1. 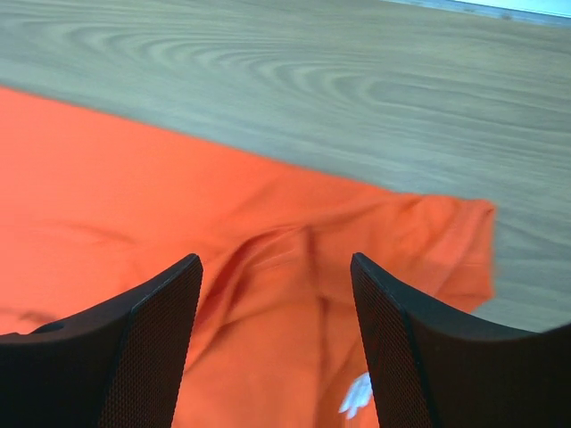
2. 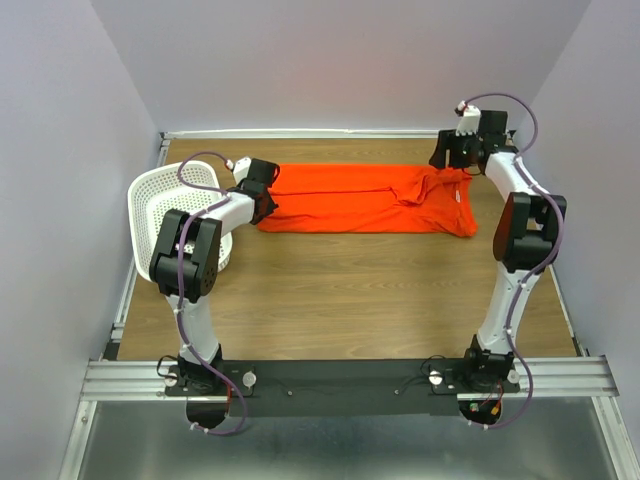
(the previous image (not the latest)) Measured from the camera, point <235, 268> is 0.237 m away.
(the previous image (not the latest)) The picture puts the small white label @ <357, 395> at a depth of 0.214 m.
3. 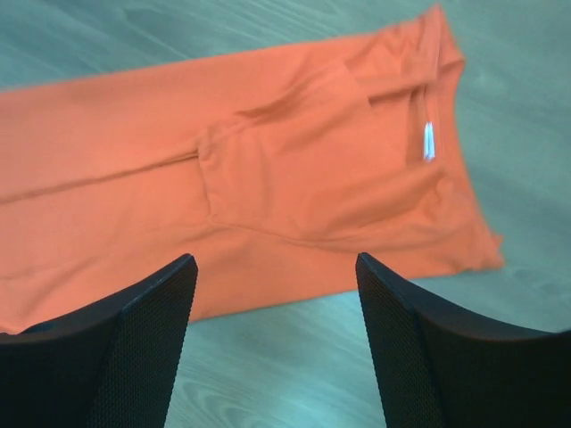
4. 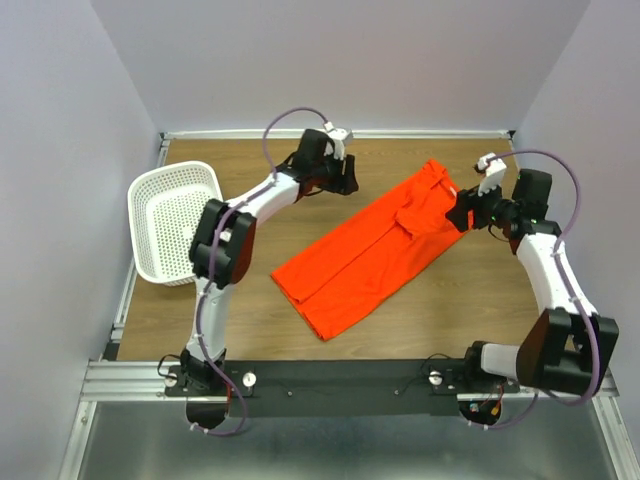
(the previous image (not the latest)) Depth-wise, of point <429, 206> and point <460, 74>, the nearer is point <429, 206>.
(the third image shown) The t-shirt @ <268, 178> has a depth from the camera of 0.318 m.
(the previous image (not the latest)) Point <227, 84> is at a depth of 0.341 m.
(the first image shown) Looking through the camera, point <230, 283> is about 0.239 m away.
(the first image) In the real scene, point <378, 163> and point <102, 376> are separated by 0.198 m, point to point.
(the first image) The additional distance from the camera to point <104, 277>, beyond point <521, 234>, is 0.042 m.
